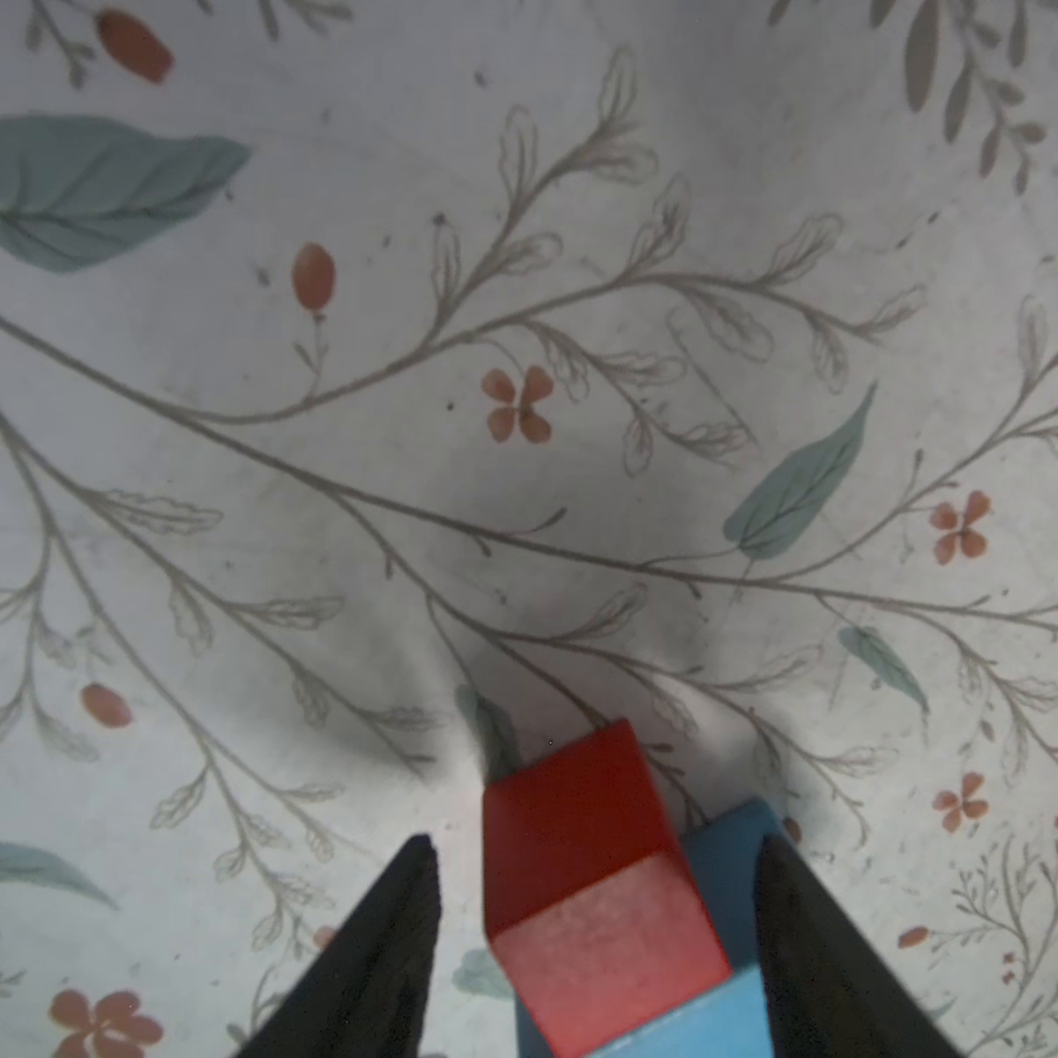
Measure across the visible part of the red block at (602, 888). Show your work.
Actual size ~ 3.0 cm
Edge pixels: (488, 935), (683, 855)
Size in the image = sqrt((683 - 488)**2 + (935 - 855)**2) = 211 px
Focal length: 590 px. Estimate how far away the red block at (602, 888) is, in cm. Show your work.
Depth = focal length * actual size / size in the image = 590 * 3.0 / 211 = 8.4 cm
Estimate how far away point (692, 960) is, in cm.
9.1
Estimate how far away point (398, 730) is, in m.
0.10
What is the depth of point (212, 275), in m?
0.08
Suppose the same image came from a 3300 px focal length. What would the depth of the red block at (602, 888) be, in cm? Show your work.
Depth = focal length * actual size / size in the image = 3300 * 3.0 / 211 = 46.9 cm
